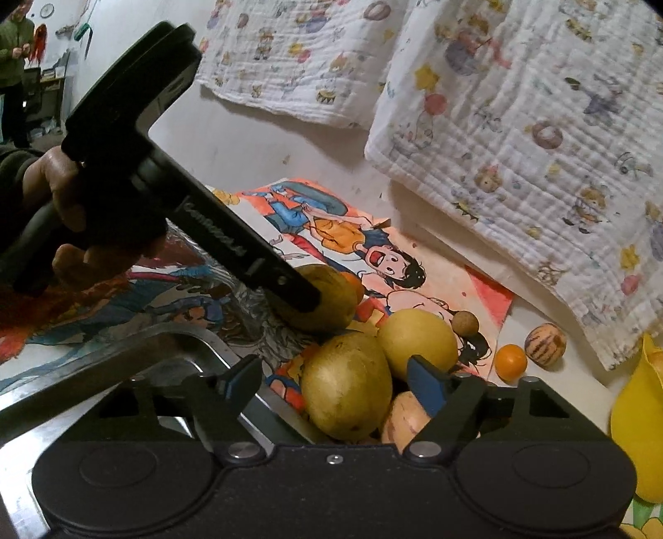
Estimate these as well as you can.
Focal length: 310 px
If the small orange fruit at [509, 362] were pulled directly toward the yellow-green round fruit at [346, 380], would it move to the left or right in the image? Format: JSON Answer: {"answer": "left"}
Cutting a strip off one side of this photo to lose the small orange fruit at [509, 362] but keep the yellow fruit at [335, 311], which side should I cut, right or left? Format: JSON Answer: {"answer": "right"}
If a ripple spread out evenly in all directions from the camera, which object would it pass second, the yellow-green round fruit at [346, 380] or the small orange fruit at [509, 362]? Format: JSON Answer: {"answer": "the small orange fruit"}
